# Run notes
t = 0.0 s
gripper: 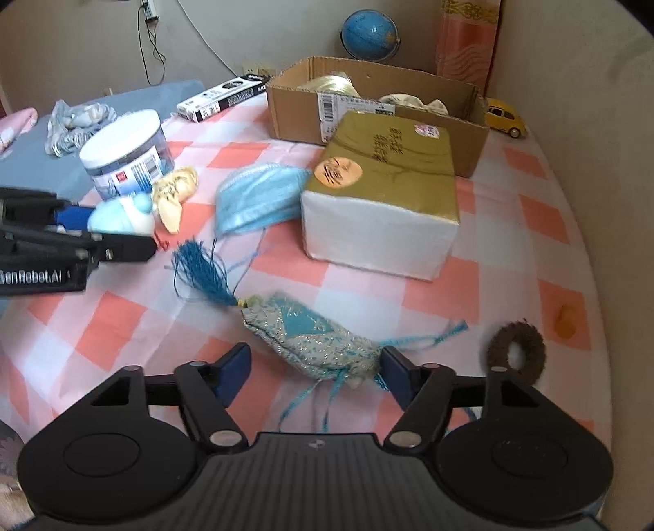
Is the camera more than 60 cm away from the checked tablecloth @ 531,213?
No
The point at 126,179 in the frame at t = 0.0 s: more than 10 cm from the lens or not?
Yes
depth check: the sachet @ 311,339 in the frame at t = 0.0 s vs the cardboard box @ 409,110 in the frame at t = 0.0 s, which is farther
The cardboard box
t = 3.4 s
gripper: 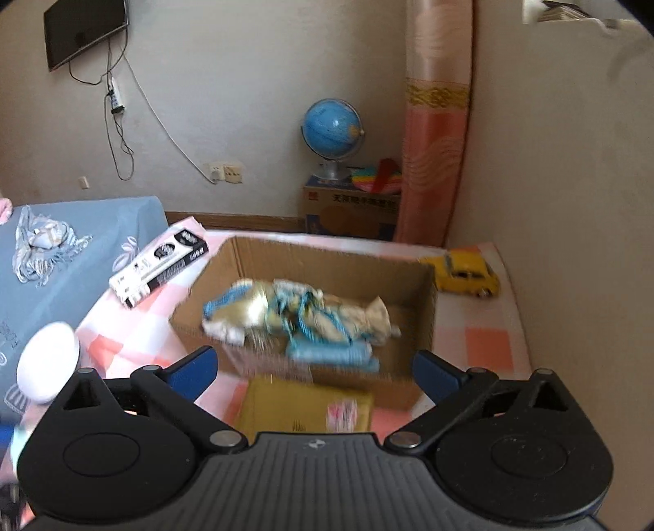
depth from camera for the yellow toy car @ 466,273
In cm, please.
33.6 cm
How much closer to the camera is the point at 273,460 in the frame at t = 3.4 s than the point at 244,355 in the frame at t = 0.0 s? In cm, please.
6.9 cm
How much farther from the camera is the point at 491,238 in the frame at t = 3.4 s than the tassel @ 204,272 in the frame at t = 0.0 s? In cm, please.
27.6 cm
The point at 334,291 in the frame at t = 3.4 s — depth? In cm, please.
34.4 cm
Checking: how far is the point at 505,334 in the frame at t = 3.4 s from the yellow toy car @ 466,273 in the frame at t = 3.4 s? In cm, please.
8.8 cm
